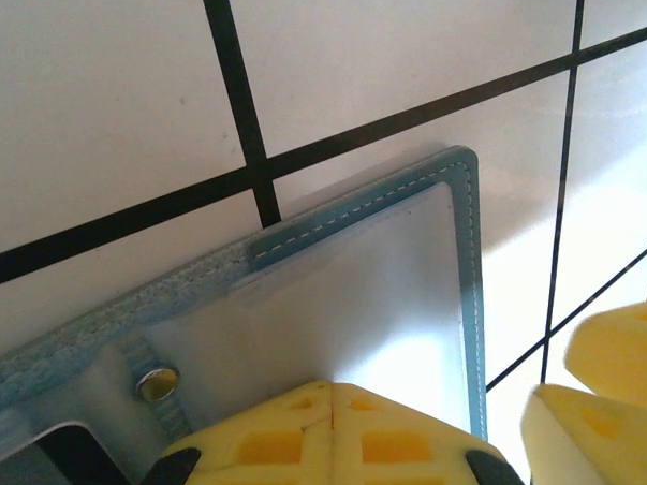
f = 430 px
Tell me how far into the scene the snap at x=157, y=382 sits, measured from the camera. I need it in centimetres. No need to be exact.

Somewhere near 7 centimetres.

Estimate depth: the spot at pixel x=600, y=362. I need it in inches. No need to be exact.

4 inches, roughly.

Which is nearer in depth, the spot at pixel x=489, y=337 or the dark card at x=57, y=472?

The dark card at x=57, y=472.

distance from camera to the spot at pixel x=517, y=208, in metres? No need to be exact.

Estimated at 0.12 metres.

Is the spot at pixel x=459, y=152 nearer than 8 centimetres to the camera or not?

nope

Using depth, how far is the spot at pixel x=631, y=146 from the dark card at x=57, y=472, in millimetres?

They're about 192 millimetres apart.

